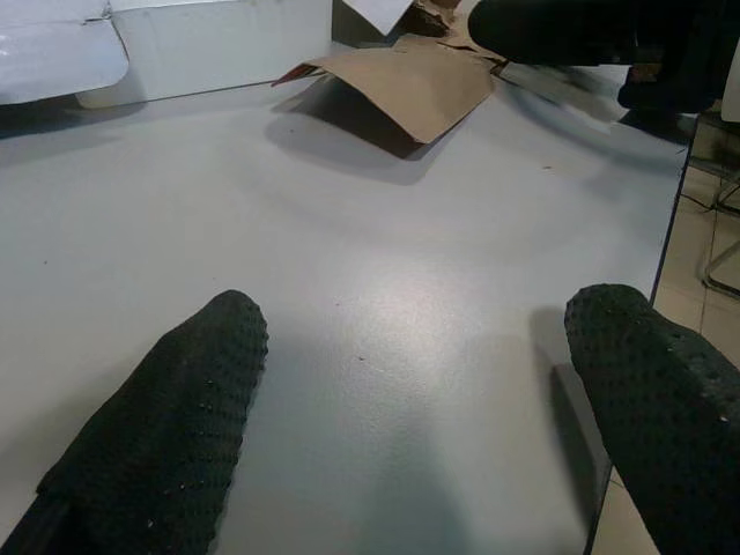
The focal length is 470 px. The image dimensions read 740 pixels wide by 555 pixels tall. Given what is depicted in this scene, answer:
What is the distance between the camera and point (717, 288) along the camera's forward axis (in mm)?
1086

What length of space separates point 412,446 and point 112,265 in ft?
0.285

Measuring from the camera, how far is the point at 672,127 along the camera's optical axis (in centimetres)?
18.6

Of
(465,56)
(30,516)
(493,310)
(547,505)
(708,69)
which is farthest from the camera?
(465,56)

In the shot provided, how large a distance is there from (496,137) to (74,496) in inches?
6.40

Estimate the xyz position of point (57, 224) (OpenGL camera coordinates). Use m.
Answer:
(-0.087, 0.014, -0.129)

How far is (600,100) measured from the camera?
0.643ft

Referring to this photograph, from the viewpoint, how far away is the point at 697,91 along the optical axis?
0.164 m

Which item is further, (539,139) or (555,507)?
(539,139)

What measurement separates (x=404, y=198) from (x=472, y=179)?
2.6cm

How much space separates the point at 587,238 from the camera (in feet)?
0.453

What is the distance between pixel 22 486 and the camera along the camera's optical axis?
8.3 cm

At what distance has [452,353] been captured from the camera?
0.108 metres

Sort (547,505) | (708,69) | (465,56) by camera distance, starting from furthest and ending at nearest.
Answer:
(465,56), (708,69), (547,505)

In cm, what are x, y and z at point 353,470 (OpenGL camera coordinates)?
(-0.4, -3.7, -8.9)

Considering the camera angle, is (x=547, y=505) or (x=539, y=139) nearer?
(x=547, y=505)

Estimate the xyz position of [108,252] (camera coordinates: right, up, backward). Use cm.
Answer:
(-7.0, 0.6, -12.2)

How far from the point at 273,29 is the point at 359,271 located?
112mm

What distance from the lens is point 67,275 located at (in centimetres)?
11.6

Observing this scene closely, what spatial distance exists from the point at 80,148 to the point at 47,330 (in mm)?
75

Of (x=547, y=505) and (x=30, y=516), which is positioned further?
(x=547, y=505)

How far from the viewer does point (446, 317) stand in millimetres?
114

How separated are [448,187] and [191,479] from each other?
0.113 m
